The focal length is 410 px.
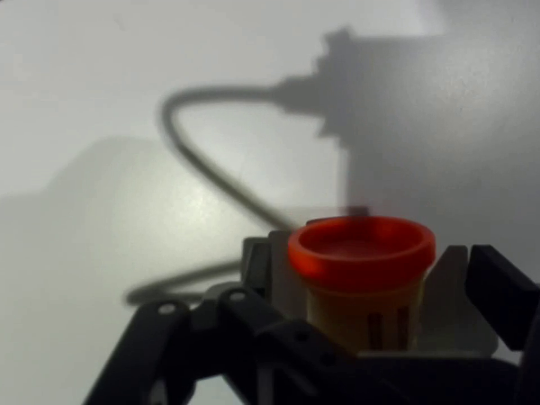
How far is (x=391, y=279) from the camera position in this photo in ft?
0.421

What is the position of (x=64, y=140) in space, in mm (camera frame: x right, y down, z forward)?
(-87, -26, 180)

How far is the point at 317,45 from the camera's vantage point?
16.6 centimetres

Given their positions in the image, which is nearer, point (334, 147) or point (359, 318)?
point (359, 318)

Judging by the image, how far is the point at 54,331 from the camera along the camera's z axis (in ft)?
0.626

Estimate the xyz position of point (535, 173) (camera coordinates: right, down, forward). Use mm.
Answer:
(109, -12, 163)

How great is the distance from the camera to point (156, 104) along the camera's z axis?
0.573ft

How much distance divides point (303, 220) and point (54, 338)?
4.89 inches

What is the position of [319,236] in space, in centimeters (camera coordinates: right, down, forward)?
(1.9, 1.3, 16.0)

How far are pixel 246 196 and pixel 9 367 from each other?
0.441ft

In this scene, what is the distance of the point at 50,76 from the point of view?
0.178m

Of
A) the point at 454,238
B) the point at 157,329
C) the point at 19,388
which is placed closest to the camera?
the point at 157,329

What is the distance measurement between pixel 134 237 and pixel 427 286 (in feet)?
0.420

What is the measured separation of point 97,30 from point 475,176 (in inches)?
6.53

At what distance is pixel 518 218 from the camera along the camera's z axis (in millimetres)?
166

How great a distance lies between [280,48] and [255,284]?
9.7 cm

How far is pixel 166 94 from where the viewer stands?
0.174 m

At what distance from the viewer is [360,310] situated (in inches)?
5.11

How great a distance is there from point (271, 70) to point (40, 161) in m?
0.106

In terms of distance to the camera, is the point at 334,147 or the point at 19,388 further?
the point at 19,388

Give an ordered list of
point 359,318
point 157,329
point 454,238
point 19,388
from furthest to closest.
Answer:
1. point 19,388
2. point 454,238
3. point 359,318
4. point 157,329

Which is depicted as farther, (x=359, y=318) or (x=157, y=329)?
(x=359, y=318)

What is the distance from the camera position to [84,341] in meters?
0.190
